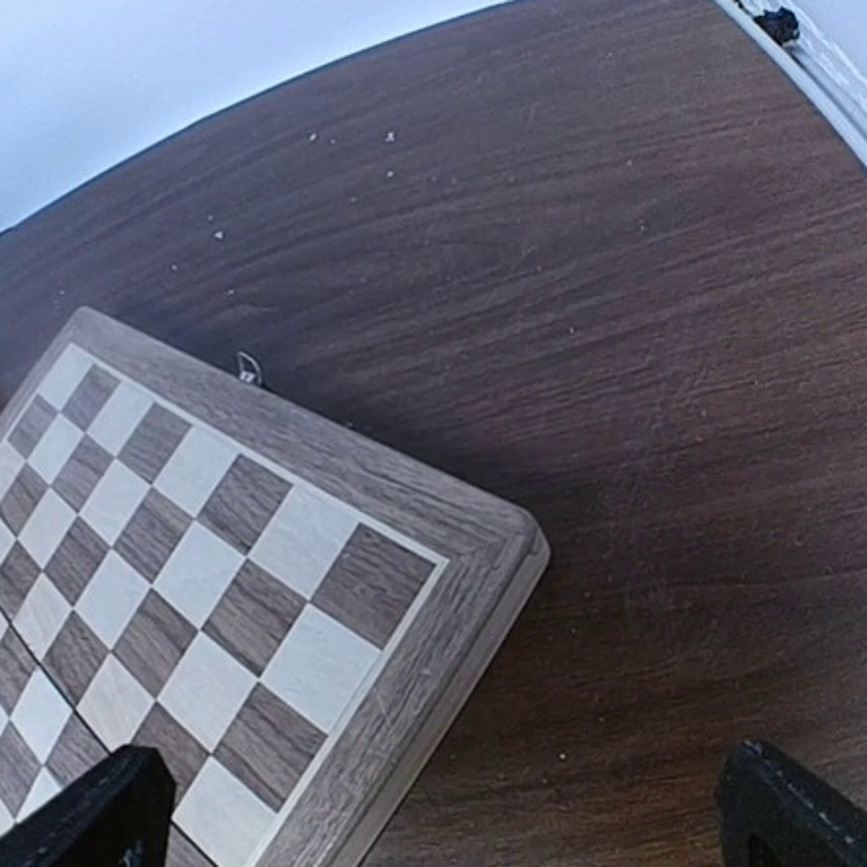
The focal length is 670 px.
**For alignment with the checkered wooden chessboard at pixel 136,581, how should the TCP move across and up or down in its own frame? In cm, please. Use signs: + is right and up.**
(-11.3, -5.3)

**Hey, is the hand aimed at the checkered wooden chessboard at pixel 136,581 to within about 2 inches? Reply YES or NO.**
NO.

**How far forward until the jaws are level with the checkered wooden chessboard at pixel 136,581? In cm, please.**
12.5

